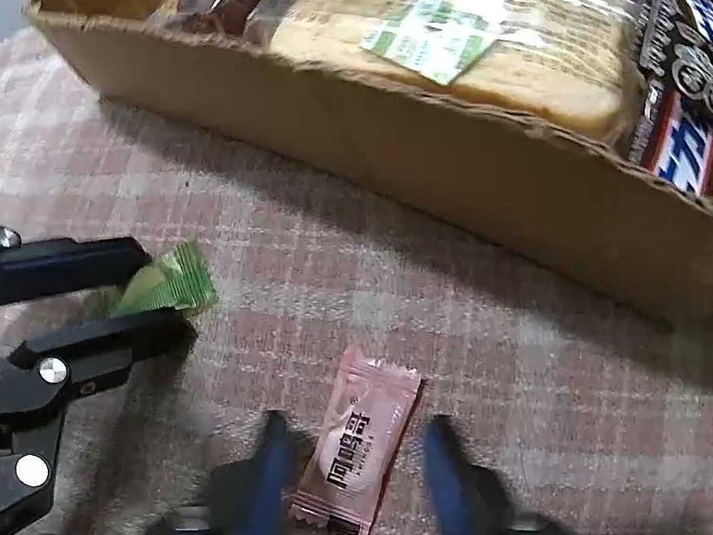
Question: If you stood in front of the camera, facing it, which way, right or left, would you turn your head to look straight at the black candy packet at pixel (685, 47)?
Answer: Left

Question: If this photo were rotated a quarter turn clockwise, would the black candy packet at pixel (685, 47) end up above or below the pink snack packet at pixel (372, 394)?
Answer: Below

